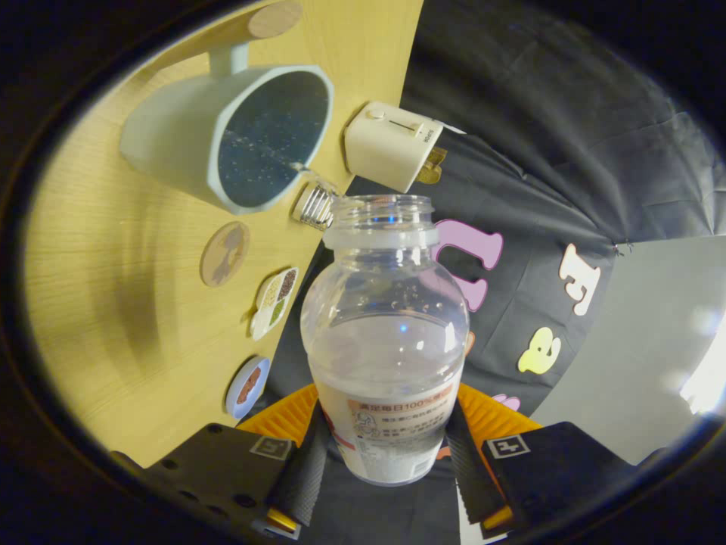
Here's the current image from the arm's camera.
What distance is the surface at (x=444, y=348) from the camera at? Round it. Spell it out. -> Eight centimetres.
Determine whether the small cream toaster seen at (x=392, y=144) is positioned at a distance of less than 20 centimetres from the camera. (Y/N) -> N.
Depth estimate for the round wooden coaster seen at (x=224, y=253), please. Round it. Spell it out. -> Twenty-five centimetres.
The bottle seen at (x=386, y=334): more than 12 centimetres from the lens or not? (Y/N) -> N.
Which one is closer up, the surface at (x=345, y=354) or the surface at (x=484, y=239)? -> The surface at (x=345, y=354).
